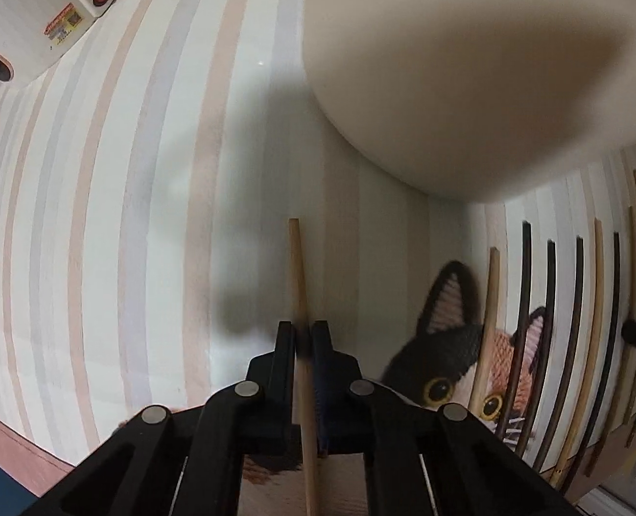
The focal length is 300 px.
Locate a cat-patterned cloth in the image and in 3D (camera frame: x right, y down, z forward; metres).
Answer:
(450,350), at (0.059, 0.041, 0.121)

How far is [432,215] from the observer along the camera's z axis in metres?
0.121

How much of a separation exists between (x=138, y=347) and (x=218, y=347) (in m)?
0.039

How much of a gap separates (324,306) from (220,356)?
0.047 metres

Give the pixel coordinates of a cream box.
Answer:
[469, 66]

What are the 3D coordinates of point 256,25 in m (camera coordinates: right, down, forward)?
(-0.031, -0.125, 0.123)

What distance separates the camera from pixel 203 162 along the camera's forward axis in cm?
11.7

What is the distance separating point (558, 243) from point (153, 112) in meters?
0.218

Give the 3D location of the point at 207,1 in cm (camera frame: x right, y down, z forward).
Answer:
(-6.5, -15.6, 12.3)

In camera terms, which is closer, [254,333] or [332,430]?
[332,430]

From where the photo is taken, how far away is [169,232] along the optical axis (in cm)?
11.5

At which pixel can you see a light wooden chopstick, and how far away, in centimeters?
(298,272), 11.6 centimeters

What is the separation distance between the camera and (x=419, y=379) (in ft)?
0.391

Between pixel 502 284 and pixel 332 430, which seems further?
pixel 502 284

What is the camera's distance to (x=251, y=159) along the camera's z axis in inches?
4.65

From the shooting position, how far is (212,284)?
0.115 m

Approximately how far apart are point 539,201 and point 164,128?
19.0cm

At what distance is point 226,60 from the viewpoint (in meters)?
0.121

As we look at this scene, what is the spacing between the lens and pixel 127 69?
11.8cm
